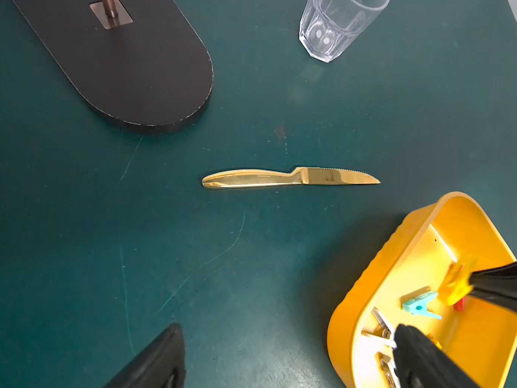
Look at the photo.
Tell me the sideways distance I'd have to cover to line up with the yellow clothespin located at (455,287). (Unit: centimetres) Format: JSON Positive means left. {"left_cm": -20.2}
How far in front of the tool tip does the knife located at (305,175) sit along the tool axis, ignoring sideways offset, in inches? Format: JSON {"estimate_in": 8.1}
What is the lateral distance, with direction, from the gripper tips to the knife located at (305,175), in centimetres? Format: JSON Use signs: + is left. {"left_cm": -1.4}
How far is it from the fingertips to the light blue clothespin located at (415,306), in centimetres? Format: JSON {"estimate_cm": 25.2}
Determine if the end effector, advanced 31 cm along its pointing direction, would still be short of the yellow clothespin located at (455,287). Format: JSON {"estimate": false}
